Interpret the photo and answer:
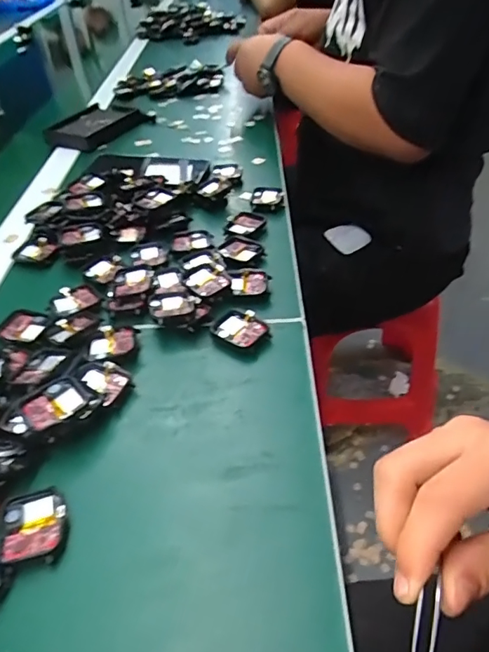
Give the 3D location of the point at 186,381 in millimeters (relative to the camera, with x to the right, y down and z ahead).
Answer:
(-45, 43, 380)

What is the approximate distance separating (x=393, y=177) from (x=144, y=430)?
0.60 m

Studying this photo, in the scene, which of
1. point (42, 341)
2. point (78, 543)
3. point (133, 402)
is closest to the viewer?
point (78, 543)

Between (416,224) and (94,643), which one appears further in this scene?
(416,224)

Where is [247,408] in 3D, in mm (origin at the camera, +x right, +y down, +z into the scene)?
(2, 60, 358)

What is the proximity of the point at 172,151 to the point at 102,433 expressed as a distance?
56.8 centimetres

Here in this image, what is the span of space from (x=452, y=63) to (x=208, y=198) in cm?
31.8

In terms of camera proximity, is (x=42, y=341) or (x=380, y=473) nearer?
(x=380, y=473)

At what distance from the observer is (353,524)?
1.01m

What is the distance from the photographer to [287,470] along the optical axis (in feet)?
1.05

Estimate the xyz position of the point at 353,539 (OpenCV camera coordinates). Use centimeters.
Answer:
(22.1, 43.5, 99.7)

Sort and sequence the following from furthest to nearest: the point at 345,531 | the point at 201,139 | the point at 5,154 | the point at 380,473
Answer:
the point at 5,154, the point at 345,531, the point at 201,139, the point at 380,473

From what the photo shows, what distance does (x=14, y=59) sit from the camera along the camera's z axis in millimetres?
1378

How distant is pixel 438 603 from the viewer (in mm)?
201

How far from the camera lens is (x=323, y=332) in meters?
0.90

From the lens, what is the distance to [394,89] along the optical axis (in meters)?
0.56

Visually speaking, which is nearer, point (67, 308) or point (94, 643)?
point (94, 643)

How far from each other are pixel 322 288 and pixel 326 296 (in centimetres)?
1.7

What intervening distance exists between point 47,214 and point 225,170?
0.775ft

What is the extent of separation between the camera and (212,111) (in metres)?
0.84

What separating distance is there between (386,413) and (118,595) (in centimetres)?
92.2

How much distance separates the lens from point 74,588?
264 mm

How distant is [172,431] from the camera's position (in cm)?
34.4
